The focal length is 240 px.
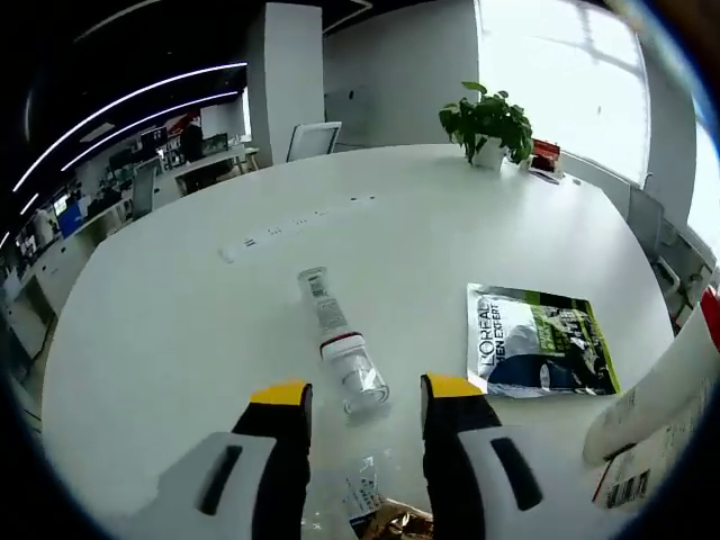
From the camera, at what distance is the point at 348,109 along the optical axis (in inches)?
105.90

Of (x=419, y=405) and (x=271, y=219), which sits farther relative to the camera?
(x=271, y=219)

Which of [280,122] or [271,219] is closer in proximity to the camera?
[271,219]

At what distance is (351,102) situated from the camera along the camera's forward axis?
2599mm

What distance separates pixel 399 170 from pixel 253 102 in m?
2.527

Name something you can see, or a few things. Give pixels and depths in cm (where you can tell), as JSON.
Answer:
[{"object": "barcode", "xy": [628, 488]}, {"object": "potted plant", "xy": [489, 123], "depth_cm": 59.1}, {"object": "white table", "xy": [203, 315], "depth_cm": 19.0}, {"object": "small packet", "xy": [366, 495]}, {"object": "slim bottle", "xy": [338, 335], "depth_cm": 14.0}]

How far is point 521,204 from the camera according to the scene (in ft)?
1.387

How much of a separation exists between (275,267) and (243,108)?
20.373 ft

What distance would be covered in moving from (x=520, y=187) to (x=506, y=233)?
15.06 inches

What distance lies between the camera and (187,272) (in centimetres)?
24.9

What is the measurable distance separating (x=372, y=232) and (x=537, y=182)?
731mm

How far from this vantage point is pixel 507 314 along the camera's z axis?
177mm

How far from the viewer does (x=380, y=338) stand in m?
0.172

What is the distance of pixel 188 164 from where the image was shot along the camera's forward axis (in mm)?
1787

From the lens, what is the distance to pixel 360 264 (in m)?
0.250

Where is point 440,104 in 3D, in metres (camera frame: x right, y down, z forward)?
(0.770, -1.692, 1.918)

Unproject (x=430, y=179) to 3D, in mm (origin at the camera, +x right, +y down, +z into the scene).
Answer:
(158, -218, 535)

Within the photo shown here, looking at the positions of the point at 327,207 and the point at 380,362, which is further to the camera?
the point at 327,207
